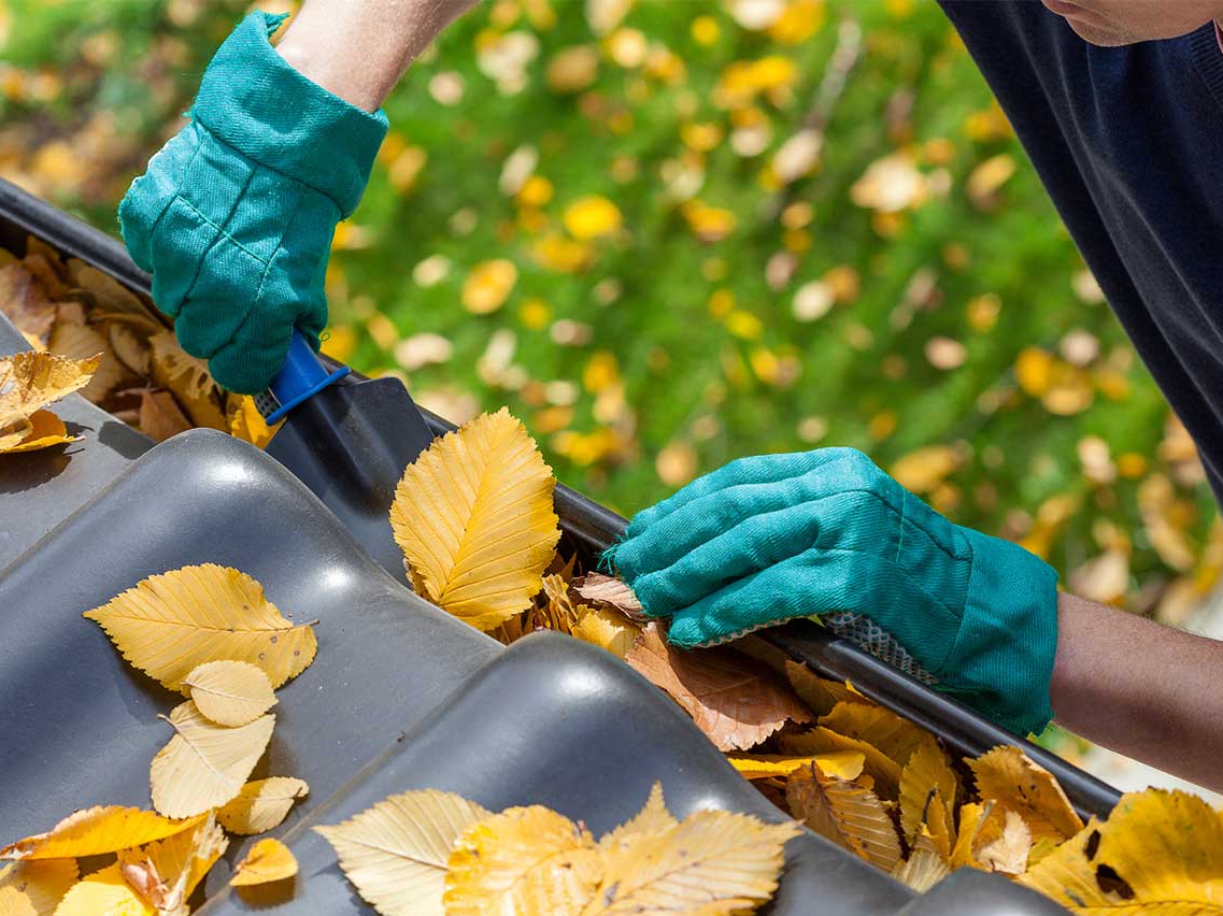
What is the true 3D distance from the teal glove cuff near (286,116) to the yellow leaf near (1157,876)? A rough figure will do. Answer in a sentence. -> From the teal glove cuff near (286,116) to the yellow leaf near (1157,876) it is 55 cm.
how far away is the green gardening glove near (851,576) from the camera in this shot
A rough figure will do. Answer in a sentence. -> Looking through the camera, the green gardening glove near (851,576) is about 84 cm away.
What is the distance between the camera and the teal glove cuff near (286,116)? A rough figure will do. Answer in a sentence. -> In camera coordinates, the teal glove cuff near (286,116) has a depth of 95 cm.
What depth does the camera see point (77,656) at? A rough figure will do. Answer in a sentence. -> From the lens, point (77,656) is about 77 cm away.
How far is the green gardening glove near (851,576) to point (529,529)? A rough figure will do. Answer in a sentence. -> The Euclidean distance from the green gardening glove near (851,576) to point (529,529) measures 14 cm.
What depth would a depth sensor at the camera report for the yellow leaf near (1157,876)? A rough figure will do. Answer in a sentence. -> The distance from the camera to the yellow leaf near (1157,876) is 73 cm.
